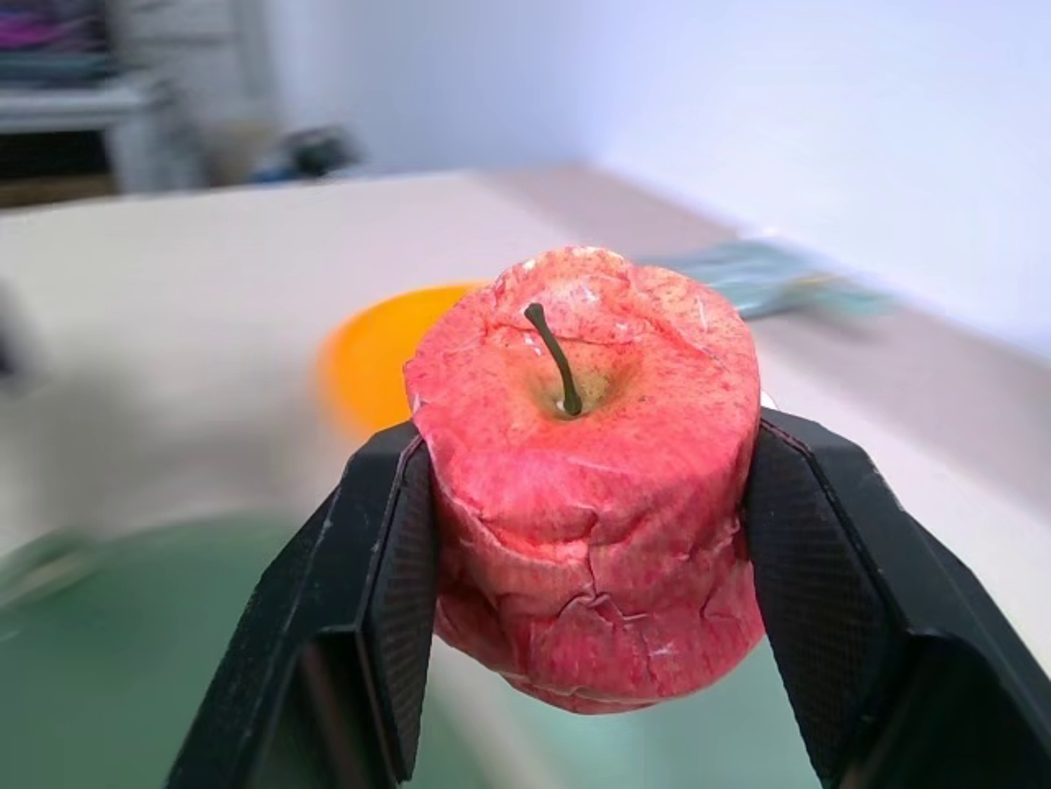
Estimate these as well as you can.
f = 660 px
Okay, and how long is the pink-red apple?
0.070 m
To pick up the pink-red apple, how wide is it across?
0.041 m
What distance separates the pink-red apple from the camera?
0.080 m
